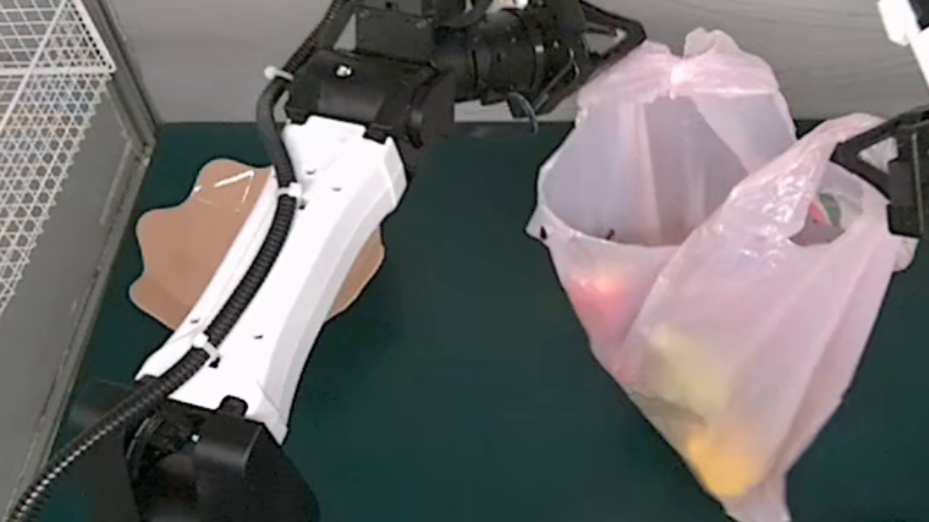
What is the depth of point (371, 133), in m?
0.588
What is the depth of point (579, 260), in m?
0.818
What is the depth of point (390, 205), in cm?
60.5
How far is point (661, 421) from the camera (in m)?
0.917
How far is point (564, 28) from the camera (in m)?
0.707
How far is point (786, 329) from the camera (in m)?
0.747
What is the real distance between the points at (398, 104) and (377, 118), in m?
0.015
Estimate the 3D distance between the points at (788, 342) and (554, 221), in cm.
19.2
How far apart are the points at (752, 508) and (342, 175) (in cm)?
51.4
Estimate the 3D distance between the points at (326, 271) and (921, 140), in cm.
32.7
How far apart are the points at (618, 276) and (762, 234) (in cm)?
16.7
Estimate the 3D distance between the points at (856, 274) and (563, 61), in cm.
23.9
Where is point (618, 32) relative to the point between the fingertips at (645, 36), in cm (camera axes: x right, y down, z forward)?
-2.1, -0.1, -1.0
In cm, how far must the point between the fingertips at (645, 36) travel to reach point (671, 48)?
3.7
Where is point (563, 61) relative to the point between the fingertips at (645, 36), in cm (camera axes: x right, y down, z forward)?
-5.8, 3.2, -8.7
